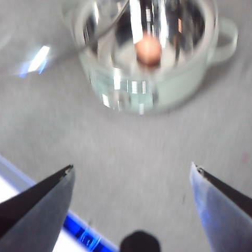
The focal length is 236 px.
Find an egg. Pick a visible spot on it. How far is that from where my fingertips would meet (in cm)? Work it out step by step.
Where the fingertips would meet: pixel (136, 170), depth ≈ 13.4 cm
Egg: pixel (148, 50), depth ≈ 46.7 cm
Ahead = object depth - fingertip depth = 46.7 - 13.4 = 33.3 cm
Right of the fingertips ≈ 2.2 cm
Down from the fingertips ≈ -17.4 cm
Distance = sqrt(ahead^2 + right^2 + down^2) = sqrt(33.3^2 + 2.2^2 + (-17.4)^2) = 37.6 cm
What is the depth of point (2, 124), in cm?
47.6
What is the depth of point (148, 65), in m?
0.478
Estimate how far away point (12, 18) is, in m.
0.587
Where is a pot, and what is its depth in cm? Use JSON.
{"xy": [175, 78], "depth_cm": 35.6}
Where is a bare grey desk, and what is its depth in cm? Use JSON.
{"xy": [138, 152], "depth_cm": 43.7}
